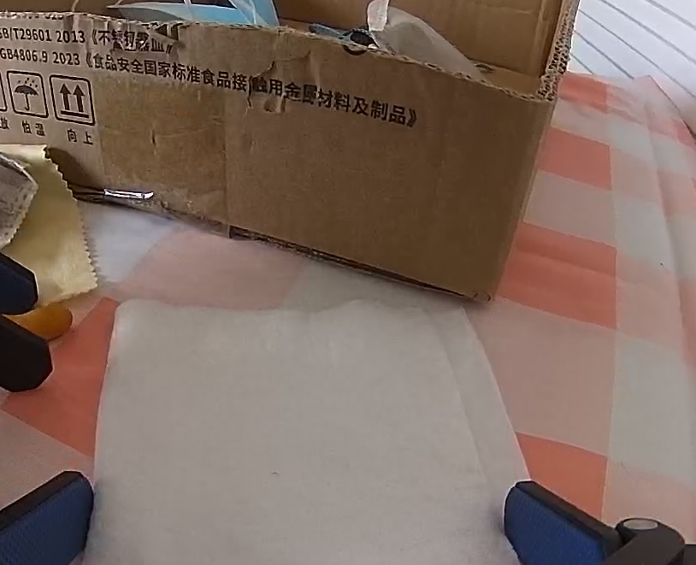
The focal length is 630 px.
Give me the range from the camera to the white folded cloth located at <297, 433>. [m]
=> 0.164
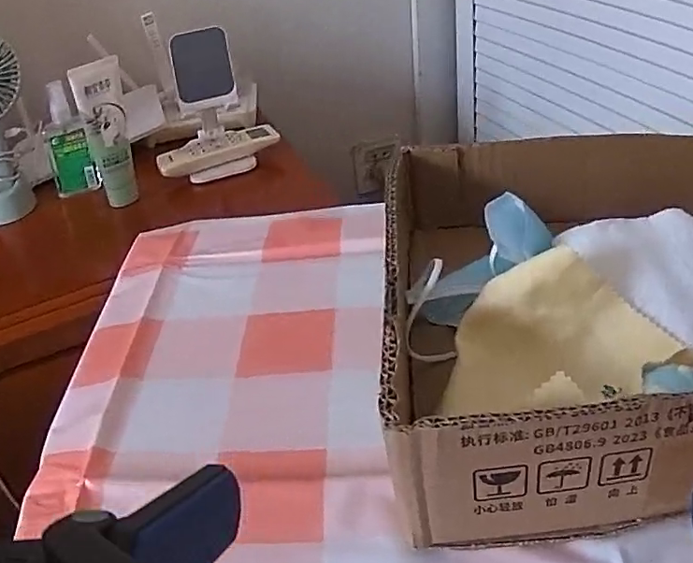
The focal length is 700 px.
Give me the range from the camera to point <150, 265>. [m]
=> 0.500
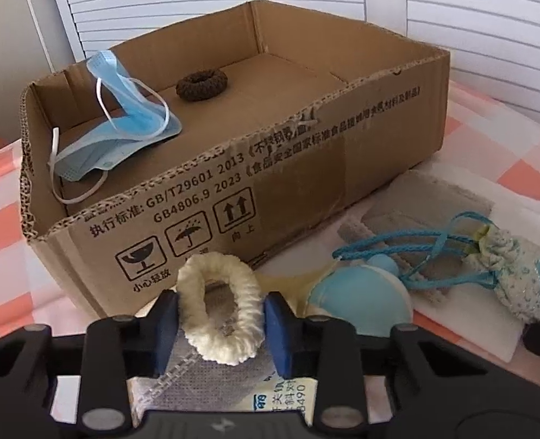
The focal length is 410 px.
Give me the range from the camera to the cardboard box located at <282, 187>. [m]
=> 0.199
